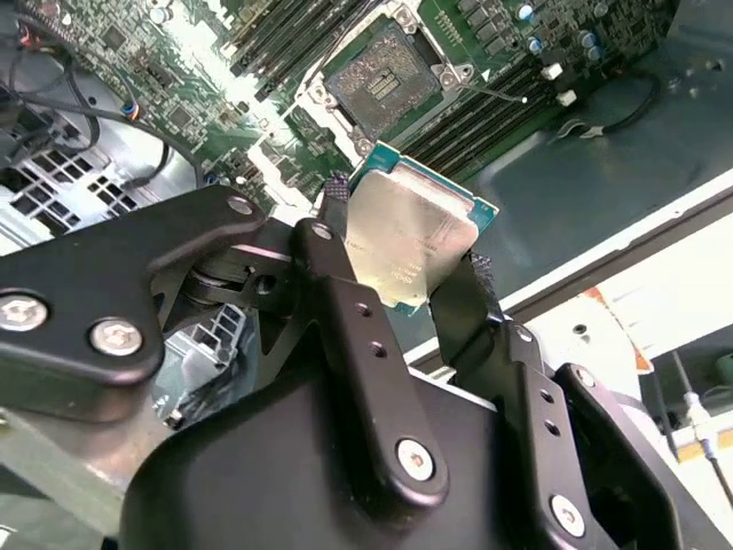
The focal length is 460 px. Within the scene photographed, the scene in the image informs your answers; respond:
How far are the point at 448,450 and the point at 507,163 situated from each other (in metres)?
0.280

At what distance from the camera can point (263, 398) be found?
70 millimetres

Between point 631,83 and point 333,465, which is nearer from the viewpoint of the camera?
point 333,465

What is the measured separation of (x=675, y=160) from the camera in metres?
0.210

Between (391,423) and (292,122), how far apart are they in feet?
0.928

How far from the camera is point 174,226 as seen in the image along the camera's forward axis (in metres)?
0.089

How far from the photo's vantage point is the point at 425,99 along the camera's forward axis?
0.986ft

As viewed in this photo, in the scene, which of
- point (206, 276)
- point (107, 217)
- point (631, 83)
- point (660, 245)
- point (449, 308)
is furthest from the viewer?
point (107, 217)

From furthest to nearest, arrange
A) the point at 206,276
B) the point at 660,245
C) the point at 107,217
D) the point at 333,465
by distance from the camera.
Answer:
the point at 107,217
the point at 660,245
the point at 206,276
the point at 333,465

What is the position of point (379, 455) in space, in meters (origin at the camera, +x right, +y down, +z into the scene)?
(0.002, 0.024, 0.060)

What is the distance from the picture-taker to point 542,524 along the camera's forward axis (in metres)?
0.064

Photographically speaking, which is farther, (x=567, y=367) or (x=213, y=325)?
(x=213, y=325)

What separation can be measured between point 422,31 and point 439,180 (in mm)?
186

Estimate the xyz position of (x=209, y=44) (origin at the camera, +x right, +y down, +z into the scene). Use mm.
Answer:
(-99, -145, 286)

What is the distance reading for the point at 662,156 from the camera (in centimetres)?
21.8

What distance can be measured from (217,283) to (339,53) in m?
0.234

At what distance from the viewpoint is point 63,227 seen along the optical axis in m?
0.292

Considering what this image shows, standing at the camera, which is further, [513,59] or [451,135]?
[451,135]

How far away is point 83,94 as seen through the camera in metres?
0.317

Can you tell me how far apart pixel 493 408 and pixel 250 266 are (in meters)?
0.060

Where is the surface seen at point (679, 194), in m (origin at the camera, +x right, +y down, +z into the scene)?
(0.127, -0.032, 0.181)

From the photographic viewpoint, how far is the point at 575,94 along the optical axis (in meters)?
0.292

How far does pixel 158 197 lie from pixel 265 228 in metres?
0.296
